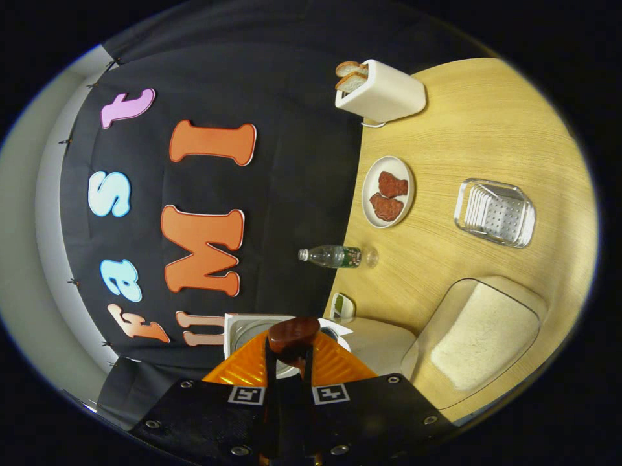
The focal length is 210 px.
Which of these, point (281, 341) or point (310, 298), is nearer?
point (281, 341)

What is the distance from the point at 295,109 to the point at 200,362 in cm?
139.3

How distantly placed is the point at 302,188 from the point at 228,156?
0.28 metres

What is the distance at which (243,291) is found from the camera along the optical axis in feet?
2.40

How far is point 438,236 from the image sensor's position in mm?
369

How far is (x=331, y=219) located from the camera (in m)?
0.74

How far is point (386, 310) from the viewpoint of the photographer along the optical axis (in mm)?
498

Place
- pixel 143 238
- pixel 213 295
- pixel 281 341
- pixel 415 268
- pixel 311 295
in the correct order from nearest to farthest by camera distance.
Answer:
pixel 281 341
pixel 415 268
pixel 143 238
pixel 213 295
pixel 311 295

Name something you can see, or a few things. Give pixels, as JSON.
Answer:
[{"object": "wooden desk", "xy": [485, 142]}]

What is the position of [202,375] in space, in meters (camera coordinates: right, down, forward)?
(-0.564, 0.899, 0.756)

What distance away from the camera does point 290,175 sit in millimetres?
663

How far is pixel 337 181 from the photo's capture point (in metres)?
0.71

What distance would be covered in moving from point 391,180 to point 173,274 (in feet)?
2.63

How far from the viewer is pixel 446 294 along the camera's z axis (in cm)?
32.3

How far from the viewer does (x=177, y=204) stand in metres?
0.58

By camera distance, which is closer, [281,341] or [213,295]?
[281,341]

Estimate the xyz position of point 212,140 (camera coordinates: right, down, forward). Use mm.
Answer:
(-312, -352, 558)

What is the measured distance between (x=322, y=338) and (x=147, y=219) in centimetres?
74.7
